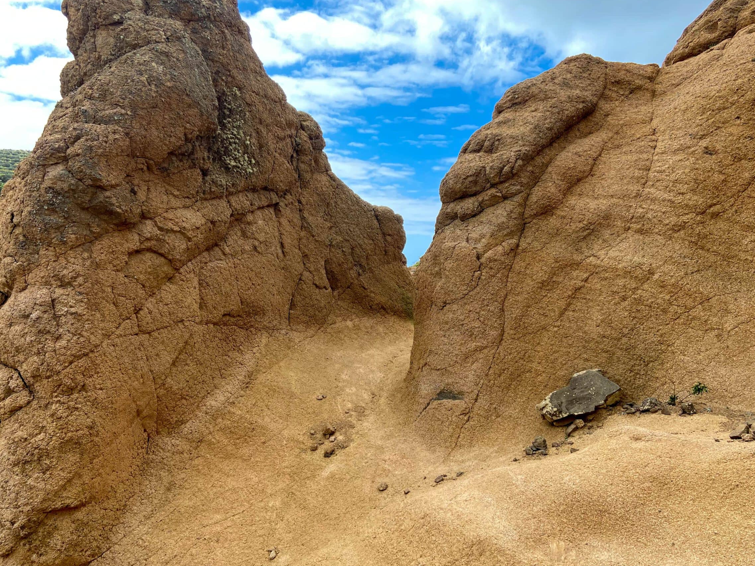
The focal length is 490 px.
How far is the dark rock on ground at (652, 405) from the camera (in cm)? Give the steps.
Endpoints: (638, 405), (663, 405)
True size ~ 29.9 cm
Size in pixels = 663 - 638 = 25 px
Distance = focal length * true size / size in pixels = 490 * 29.9 / 25 = 586.0 cm
